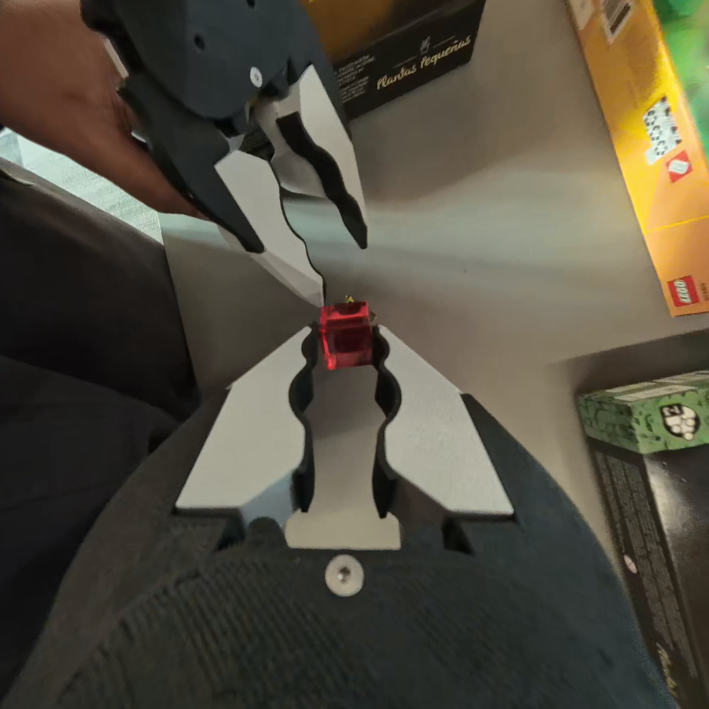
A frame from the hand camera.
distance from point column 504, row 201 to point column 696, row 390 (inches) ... 7.3
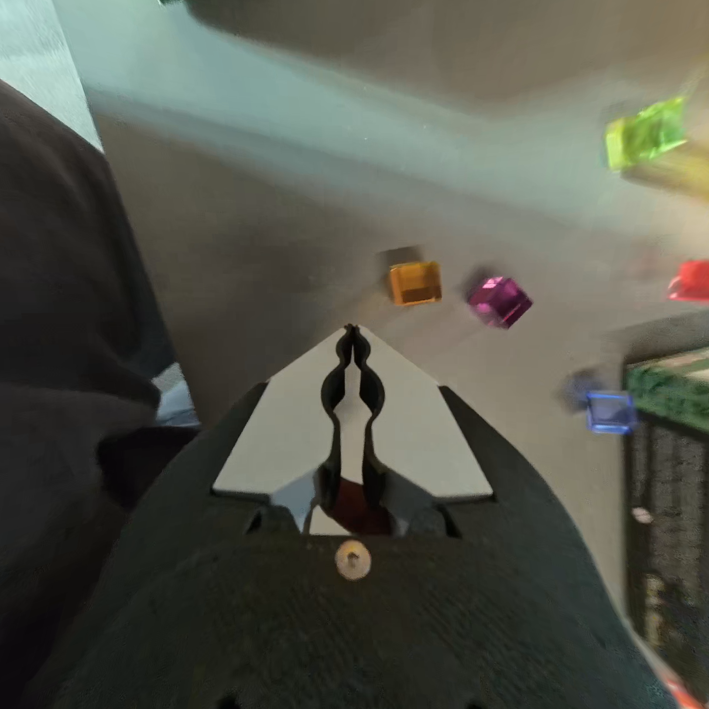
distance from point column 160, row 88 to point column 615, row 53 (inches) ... 10.9
